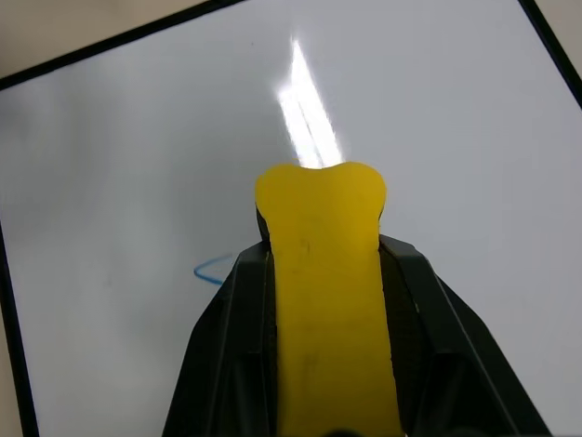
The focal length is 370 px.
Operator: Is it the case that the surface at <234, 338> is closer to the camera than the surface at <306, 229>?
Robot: yes
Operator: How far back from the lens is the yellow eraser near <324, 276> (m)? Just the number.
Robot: 0.082
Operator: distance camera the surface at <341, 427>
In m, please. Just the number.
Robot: 0.069
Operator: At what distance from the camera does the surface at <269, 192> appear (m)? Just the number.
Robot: 0.093
